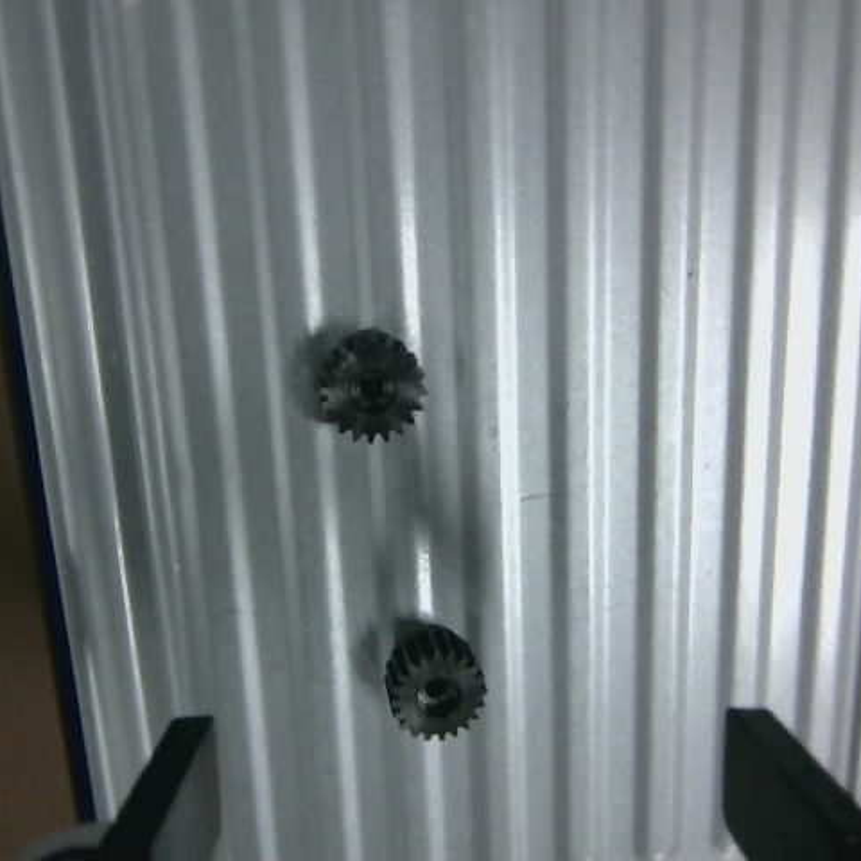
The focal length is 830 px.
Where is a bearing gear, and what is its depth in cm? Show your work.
Pixel: (433, 677)
Edge pixels: (404, 640), (462, 727)
Apparent span = sqrt((462 - 404)^2 + (727 - 640)^2) = 105 px
Actual span ≈ 2.3 cm
Depth = focal length * actual span / apparent span = 830 * 2.3 / 105 = 18.2 cm
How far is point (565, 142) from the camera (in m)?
0.17
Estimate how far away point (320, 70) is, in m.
0.17
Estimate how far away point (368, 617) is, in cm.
19.2
